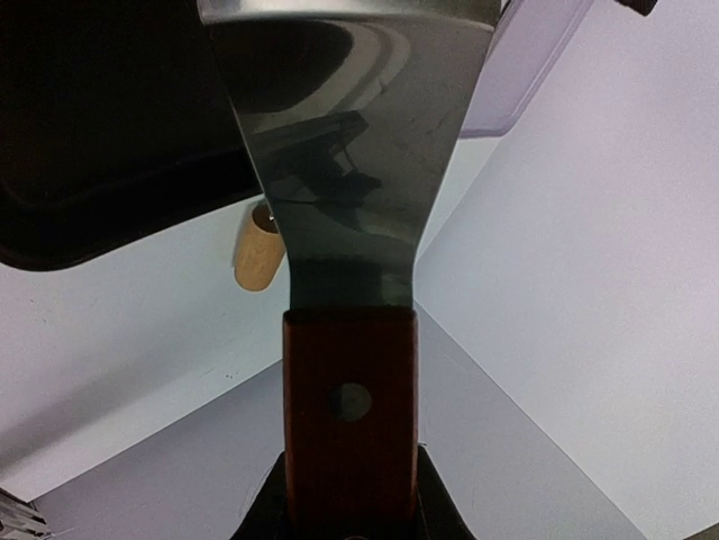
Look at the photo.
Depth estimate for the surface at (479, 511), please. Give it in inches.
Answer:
About 20.5 inches from the camera.
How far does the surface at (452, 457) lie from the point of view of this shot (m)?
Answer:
It's about 0.576 metres away.
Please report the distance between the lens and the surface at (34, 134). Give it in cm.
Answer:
That's 9.9 centimetres.
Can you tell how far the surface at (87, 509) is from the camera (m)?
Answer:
0.315 metres.
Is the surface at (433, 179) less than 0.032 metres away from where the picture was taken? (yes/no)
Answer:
No
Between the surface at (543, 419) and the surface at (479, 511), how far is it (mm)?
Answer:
Somewhere around 252 millimetres.
